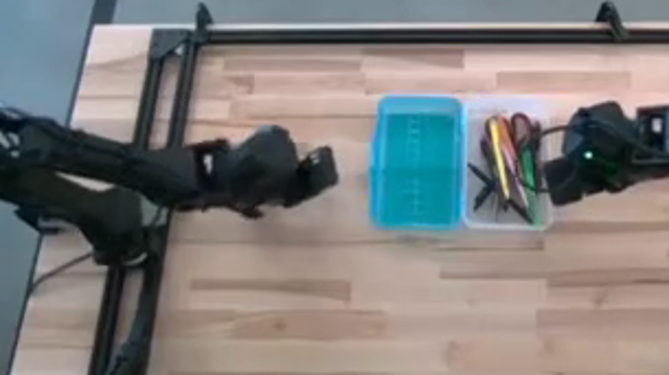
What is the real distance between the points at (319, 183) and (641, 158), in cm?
41.9
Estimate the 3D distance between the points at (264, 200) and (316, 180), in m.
0.076
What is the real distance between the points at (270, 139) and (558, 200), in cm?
37.9
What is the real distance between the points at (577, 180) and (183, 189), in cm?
49.7
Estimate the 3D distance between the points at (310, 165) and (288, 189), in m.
0.050
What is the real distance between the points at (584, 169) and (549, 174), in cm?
5.2
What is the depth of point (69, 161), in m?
0.732
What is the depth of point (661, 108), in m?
0.815
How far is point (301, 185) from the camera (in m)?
0.987
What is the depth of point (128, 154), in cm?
79.8
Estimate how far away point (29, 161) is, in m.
0.702
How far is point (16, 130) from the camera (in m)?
0.729
